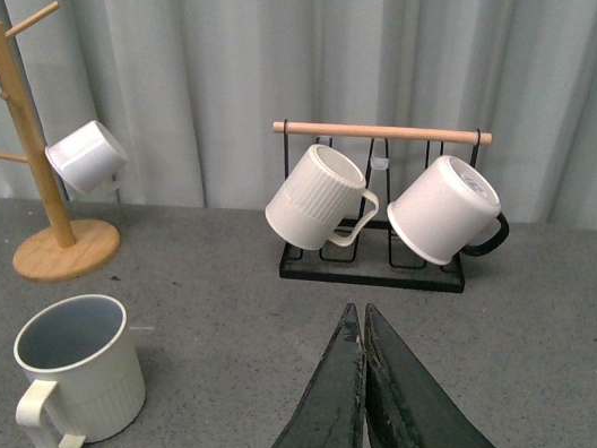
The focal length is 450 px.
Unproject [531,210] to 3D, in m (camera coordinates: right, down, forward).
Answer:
(0.355, -0.020, 0.671)

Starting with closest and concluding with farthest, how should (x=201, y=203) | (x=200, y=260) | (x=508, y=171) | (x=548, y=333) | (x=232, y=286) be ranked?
1. (x=548, y=333)
2. (x=232, y=286)
3. (x=200, y=260)
4. (x=508, y=171)
5. (x=201, y=203)

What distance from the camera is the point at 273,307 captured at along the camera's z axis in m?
0.52

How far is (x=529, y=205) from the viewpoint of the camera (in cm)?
66.8

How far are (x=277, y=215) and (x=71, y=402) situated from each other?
0.868 feet

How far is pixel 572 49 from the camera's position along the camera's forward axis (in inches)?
21.34

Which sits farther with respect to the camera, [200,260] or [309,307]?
[200,260]

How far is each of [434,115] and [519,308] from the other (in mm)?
284

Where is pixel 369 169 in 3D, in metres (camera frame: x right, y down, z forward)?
(0.082, -0.064, 0.521)

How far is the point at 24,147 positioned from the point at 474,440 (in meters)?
0.59

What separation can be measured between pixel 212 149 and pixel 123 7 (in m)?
0.22

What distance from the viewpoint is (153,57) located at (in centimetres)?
58.4

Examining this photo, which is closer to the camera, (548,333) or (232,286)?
(548,333)

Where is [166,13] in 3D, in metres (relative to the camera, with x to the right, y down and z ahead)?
(-0.166, -0.265, 0.562)

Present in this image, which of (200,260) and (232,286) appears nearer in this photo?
(232,286)

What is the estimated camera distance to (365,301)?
1.720 feet

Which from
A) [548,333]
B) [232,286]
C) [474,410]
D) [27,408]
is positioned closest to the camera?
[27,408]

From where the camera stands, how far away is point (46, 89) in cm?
61.5

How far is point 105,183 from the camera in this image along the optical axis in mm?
731

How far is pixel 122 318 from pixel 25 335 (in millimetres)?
73

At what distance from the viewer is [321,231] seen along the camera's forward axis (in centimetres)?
50.7

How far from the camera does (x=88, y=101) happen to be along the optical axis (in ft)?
2.10

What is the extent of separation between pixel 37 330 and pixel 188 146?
0.36m
